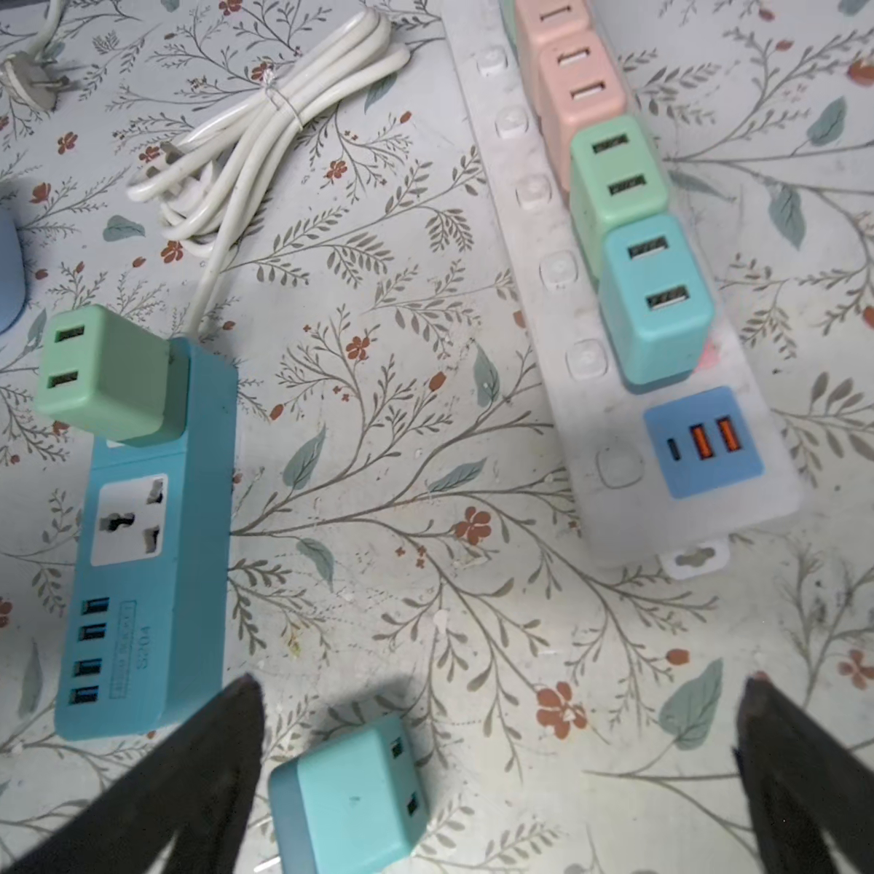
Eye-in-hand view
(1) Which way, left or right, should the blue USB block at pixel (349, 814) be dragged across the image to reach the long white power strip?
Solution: right
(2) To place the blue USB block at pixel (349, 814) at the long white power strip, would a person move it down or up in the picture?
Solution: up
